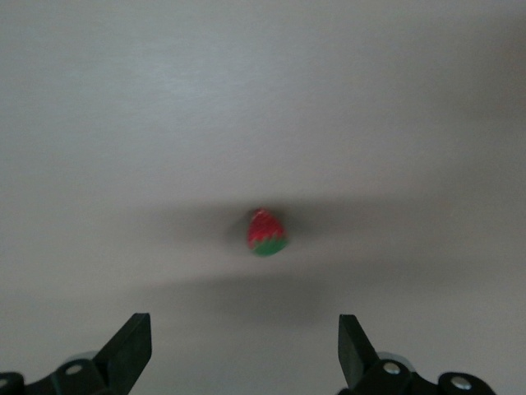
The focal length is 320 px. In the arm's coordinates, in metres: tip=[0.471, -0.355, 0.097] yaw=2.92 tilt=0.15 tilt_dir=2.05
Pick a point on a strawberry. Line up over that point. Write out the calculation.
Strawberry: pixel (267, 236)
Spot straight below the gripper: (241, 254)
Offset right in the picture: about 0.019 m
Offset up in the picture: about 0.022 m
Picture right, in the arm's axes = (cos(yaw), sin(yaw)) = (cos(2.92), sin(2.92)) = (-0.976, 0.220)
Picture up, in the arm's axes = (-sin(yaw), cos(yaw)) = (-0.220, -0.976)
Move = offset right * picture right + offset up * picture up = 0.019 * (-0.976, 0.220) + 0.022 * (-0.220, -0.976) = (-0.023, -0.017) m
New position = tip + move = (0.471, -0.355) + (-0.023, -0.017) = (0.448, -0.372) m
Distance to move = sqrt((-0.023)^2 + (-0.017)^2) = 0.029 m
Lined up before moving (within 0.02 m)? 0.029 >= 0.02, so no
